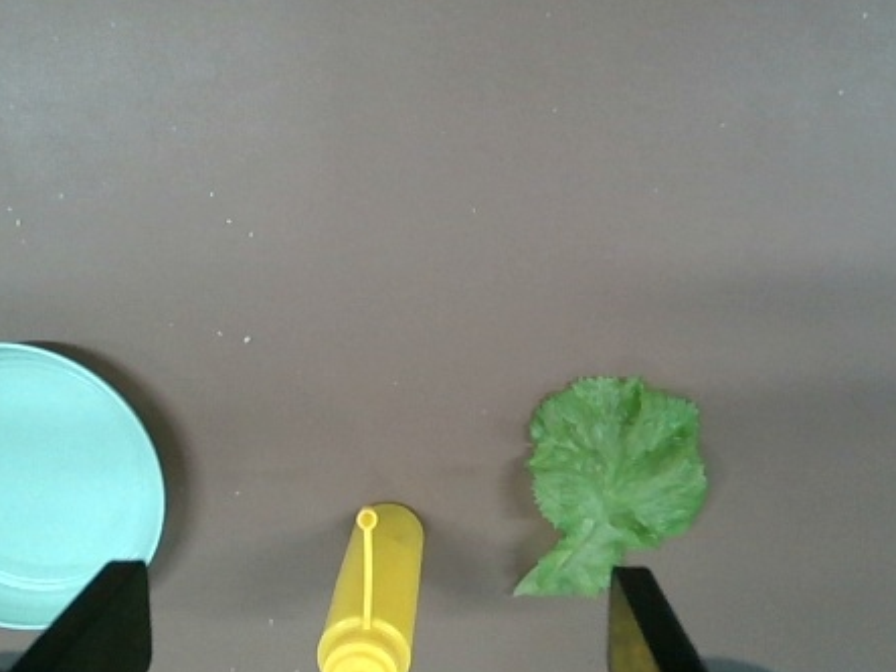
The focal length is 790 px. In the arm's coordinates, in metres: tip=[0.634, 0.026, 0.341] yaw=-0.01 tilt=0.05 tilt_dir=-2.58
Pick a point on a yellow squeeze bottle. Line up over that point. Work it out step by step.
Yellow squeeze bottle: pixel (369, 604)
Spot straight below the gripper: (437, 316)
Error right in the image ≈ -0.033 m
Error up in the image ≈ -0.125 m
Image right, in the arm's axes = (cos(yaw), sin(yaw)) = (cos(-0.01), sin(-0.01)) = (1.000, -0.010)
Image up, in the arm's axes = (-sin(yaw), cos(yaw)) = (0.010, 1.000)
Move = error right · image right + error up · image up = -0.033 · (1.000, -0.010) + (-0.125) · (0.010, 1.000) = (-0.034, -0.125) m
Target = tip + move = (0.634, 0.026) + (-0.034, -0.125) = (0.600, -0.099) m
Length of the move = √((-0.034)² + (-0.125)²) = 0.130 m
Already lined up (within 0.02 m)? 0.130 ≥ 0.02, so no
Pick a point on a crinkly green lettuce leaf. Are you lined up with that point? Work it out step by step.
Crinkly green lettuce leaf: pixel (613, 478)
Spot straight below the gripper: (437, 316)
Error right in the image ≈ 0.112 m
Error up in the image ≈ -0.105 m
Image right, in the arm's axes = (cos(yaw), sin(yaw)) = (cos(-0.01), sin(-0.01)) = (1.000, -0.010)
Image up, in the arm's axes = (-sin(yaw), cos(yaw)) = (0.010, 1.000)
Move = error right · image right + error up · image up = 0.112 · (1.000, -0.010) + (-0.105) · (0.010, 1.000) = (0.111, -0.106) m
Target = tip + move = (0.634, 0.026) + (0.111, -0.106) = (0.745, -0.080) m
Length of the move = √(0.111² + (-0.106)²) = 0.153 m
Lined up (within 0.02 m)? 0.153 ≥ 0.02, so no
